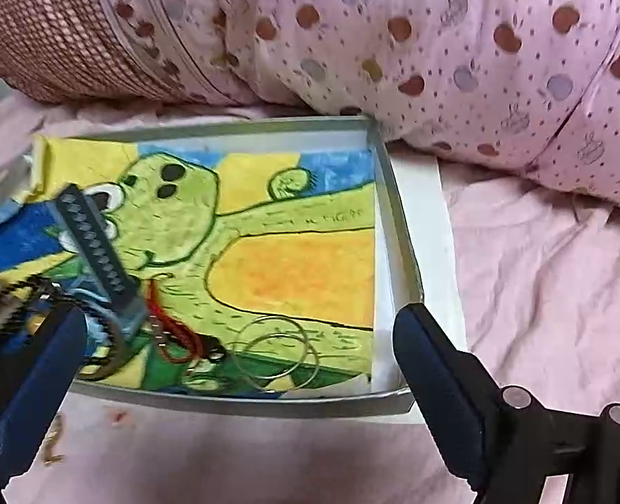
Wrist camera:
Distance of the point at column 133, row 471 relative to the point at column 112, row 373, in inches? about 2.6 in
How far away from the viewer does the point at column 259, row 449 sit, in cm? about 20.1 cm
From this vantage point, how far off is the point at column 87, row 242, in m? about 0.186 m
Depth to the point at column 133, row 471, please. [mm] about 187 mm
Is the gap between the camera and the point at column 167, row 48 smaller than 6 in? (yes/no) no
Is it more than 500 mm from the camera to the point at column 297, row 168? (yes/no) no
